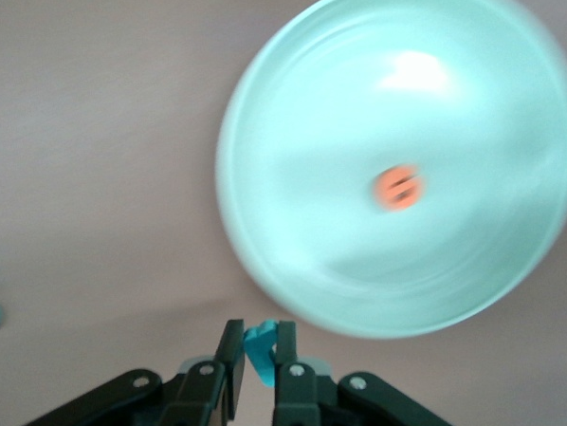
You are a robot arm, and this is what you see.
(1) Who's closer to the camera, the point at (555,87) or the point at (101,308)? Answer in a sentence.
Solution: Comparing how far the point at (555,87) and the point at (101,308) are from the camera, the nearer is the point at (555,87).
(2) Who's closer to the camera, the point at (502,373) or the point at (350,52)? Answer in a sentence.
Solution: Comparing how far the point at (502,373) and the point at (350,52) are from the camera, the nearer is the point at (350,52).
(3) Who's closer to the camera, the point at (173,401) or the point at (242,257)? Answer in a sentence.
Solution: Comparing how far the point at (173,401) and the point at (242,257) are from the camera, the nearer is the point at (173,401).
